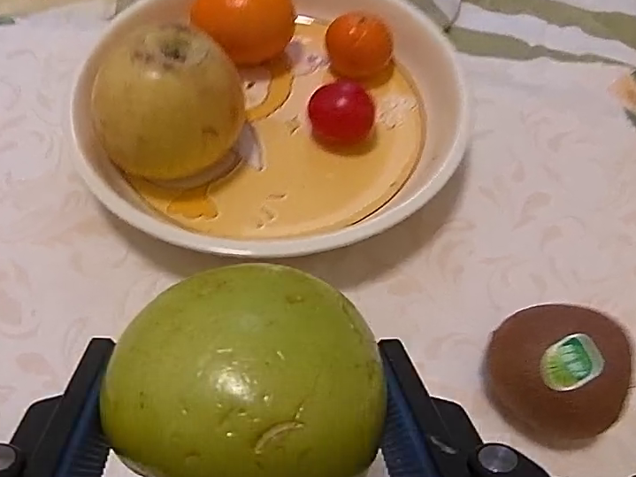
Ignoring how they appear in the image, which is bigger: the yellow apple at x=169, y=103 or the small red fruit at x=341, y=112?
yellow apple
Against the small red fruit at x=341, y=112, is the kiwi nearer to or farther from the camera? Reply closer or farther.
closer
In camera terms, the target is the cream bowl at x=446, y=143: what left/right, up/down and forward/back move should the small red fruit at x=341, y=112 make to get there? In millimetres, please. Positive means right and up and forward.
[+47, -15, -12]
Moving the green apple at x=242, y=400 horizontally to reach the kiwi: right or left?
right
